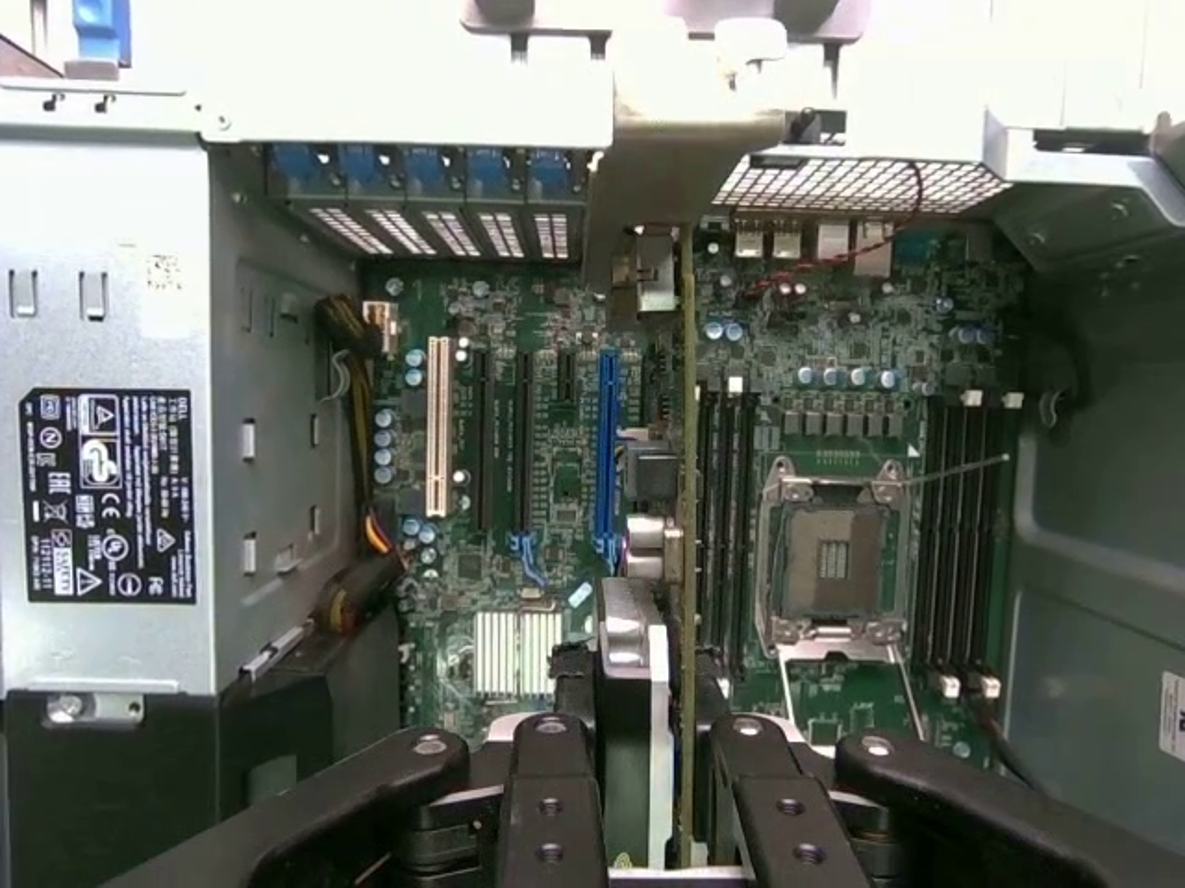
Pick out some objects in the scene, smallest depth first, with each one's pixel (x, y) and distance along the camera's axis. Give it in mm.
black memory slot: [484, 370], 354 mm
black memory slot: [708, 402], 354 mm
black memory slot: [565, 394], 357 mm
green motherboard: [491, 419], 358 mm
black memory slot: [523, 417], 358 mm
blue expansion slot: [604, 531], 359 mm
black memory slot: [971, 483], 364 mm
metal CPU socket: [834, 555], 367 mm
black memory slot: [941, 539], 367 mm
black memory slot: [721, 600], 367 mm
black memory slot: [741, 598], 367 mm
black memory slot: [950, 552], 367 mm
black memory slot: [926, 574], 368 mm

